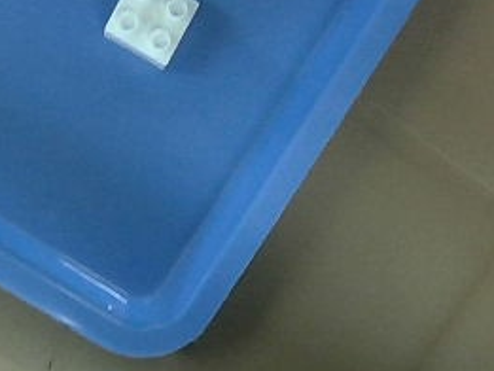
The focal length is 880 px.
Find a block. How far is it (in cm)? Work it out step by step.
Pixel: (152, 14)
Edge pixels: (119, 0), (182, 35)
Size in the image = sqrt((182 - 119)^2 + (35 - 0)^2) = 72 px
True size: about 3.2 cm
Depth = focal length * true size / size in the image = 880 * 3.2 / 72 = 39.1 cm
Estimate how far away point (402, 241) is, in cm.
43.9
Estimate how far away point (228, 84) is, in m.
0.413
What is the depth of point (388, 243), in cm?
43.9
